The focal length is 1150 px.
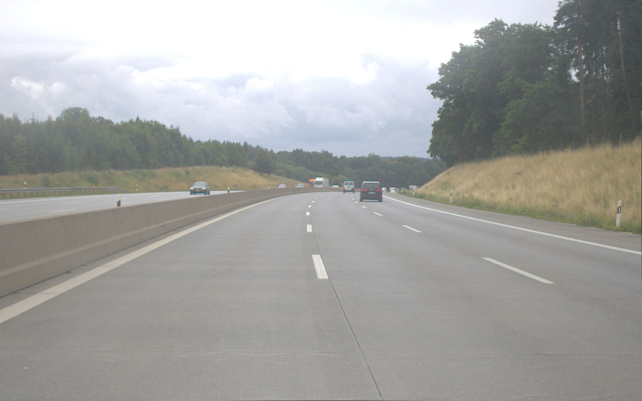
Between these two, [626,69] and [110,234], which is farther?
[626,69]

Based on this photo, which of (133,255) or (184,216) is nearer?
(133,255)

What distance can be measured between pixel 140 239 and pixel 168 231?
498cm

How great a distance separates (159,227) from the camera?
30.2 meters

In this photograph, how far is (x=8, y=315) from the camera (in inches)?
499

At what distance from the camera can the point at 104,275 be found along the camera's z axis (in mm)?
18056

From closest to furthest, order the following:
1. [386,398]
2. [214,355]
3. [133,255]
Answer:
1. [386,398]
2. [214,355]
3. [133,255]

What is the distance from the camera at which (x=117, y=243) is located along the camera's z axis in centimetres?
2307

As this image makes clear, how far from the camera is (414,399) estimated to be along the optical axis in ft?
26.6

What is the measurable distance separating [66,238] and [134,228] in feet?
23.9

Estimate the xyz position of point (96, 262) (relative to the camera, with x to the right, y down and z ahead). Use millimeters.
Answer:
(-4010, 1185, 20634)

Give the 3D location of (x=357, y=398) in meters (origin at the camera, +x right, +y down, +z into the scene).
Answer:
(0.28, 1.43, 8.14)

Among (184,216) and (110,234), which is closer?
(110,234)

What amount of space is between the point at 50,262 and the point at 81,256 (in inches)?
86.2

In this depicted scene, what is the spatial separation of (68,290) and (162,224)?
15.4 metres

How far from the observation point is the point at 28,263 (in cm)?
1600

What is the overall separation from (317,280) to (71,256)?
409 cm

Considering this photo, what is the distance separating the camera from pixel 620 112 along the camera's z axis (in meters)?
40.6

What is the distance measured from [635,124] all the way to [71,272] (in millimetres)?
27232

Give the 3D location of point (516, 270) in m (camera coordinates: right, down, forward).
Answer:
(3.47, 1.29, 20.14)

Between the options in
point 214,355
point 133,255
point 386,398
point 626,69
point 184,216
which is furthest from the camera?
point 626,69

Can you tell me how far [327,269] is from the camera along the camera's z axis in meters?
19.7

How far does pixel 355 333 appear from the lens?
38.2ft
